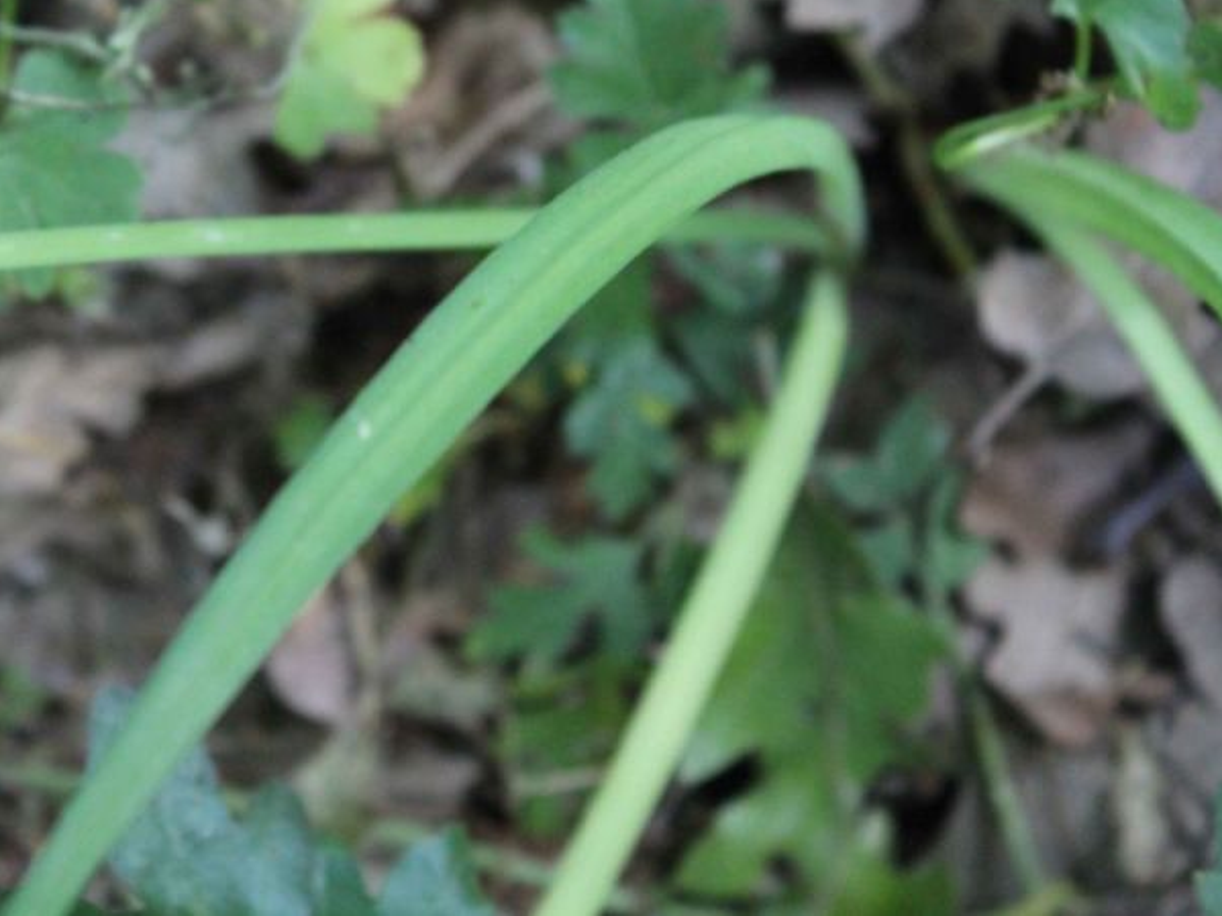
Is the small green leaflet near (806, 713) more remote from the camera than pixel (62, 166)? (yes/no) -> yes
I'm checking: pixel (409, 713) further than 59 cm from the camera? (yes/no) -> no
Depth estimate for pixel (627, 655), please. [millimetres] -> 259 mm
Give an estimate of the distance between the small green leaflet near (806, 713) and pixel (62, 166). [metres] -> 0.114 m
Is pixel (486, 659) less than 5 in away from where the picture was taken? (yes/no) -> no
